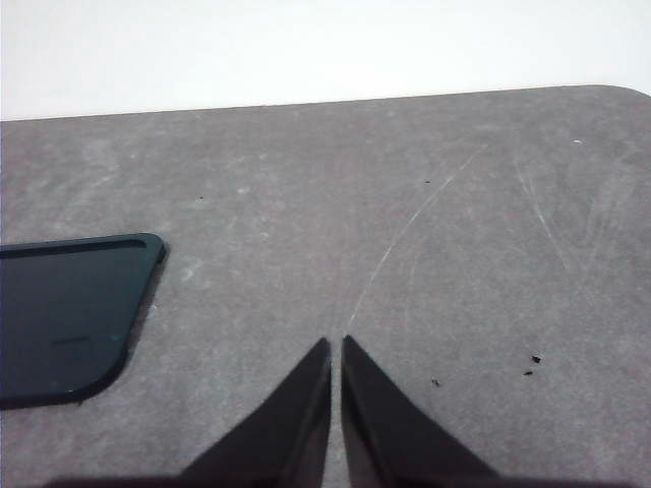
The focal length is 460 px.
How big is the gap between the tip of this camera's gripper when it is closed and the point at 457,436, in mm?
138

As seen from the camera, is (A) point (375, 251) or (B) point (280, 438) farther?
(A) point (375, 251)

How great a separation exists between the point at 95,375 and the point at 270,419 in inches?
8.77

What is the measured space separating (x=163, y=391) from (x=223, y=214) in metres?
0.199

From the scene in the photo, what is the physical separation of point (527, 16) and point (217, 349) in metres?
0.622

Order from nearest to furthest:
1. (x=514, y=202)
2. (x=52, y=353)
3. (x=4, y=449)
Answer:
(x=4, y=449), (x=52, y=353), (x=514, y=202)

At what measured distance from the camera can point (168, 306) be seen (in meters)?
0.318

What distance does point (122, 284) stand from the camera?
0.334 meters

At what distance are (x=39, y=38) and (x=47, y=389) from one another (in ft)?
1.792

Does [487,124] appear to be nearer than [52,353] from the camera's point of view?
No

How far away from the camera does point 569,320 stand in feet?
0.958

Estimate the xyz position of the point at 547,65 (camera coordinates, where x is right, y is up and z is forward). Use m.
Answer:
(0.315, 0.261, 0.679)

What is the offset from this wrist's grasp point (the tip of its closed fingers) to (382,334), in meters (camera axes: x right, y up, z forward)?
(0.030, -0.028, 0.165)

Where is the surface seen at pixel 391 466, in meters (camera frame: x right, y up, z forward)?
(0.008, -0.033, 0.068)

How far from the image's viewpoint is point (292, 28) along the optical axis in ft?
2.046

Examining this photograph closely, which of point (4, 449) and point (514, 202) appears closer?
point (4, 449)

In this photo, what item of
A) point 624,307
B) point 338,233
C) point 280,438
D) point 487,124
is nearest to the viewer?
point 280,438

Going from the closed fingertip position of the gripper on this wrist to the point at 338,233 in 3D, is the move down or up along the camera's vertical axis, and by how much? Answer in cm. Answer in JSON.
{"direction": "up", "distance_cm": 3.8}

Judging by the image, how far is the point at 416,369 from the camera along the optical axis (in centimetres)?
26.4

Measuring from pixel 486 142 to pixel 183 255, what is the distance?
370mm

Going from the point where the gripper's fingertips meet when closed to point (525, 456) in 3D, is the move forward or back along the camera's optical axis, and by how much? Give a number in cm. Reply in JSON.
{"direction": "forward", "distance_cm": 9.5}

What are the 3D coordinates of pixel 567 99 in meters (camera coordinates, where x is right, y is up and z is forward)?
(0.337, 0.208, 0.667)

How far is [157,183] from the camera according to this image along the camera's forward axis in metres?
0.480

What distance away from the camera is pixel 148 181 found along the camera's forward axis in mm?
485

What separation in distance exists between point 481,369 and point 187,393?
166 mm

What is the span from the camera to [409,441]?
74mm

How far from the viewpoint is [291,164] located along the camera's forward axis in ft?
1.676
